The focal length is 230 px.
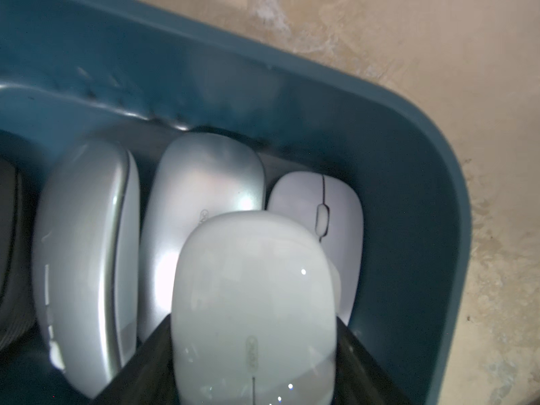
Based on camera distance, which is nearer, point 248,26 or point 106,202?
point 106,202

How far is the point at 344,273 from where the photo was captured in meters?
0.123

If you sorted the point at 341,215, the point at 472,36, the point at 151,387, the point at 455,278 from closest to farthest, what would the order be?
the point at 151,387 < the point at 455,278 < the point at 341,215 < the point at 472,36

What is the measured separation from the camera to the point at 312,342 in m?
0.074

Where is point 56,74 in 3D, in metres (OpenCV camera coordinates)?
(-0.100, -0.056, 0.099)

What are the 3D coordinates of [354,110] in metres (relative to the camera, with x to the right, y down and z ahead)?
(0.030, -0.030, 0.083)

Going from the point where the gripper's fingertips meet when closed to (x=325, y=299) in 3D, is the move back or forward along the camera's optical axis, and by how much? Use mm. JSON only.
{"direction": "back", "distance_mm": 19}

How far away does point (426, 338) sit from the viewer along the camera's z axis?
9.2cm

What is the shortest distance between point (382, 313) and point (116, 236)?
0.120 m

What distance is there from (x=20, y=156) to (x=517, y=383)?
360 millimetres

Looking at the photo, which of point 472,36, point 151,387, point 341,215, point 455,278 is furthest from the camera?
point 472,36

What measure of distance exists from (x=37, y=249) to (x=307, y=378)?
11.8 centimetres

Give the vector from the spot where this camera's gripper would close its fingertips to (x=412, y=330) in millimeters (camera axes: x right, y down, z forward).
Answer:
(63, -2, 1)

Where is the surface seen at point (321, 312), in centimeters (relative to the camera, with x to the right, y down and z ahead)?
(1.6, 3.3, 7.5)

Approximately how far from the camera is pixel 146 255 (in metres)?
0.100

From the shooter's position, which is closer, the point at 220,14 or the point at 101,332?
the point at 101,332

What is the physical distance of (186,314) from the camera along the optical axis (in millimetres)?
71

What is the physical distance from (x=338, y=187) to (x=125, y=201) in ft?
0.340

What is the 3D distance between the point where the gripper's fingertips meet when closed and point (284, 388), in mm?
27

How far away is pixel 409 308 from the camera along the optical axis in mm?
98

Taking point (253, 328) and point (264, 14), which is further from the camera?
point (264, 14)

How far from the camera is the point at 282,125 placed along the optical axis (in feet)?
0.339

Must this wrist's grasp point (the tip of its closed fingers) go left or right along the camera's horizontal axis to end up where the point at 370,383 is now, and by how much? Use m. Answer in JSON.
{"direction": "right", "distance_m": 0.033}

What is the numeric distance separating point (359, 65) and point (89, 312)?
0.187 m

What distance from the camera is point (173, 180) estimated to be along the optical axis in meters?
0.105

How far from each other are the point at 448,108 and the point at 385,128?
0.115m

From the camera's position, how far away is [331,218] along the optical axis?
0.123 metres
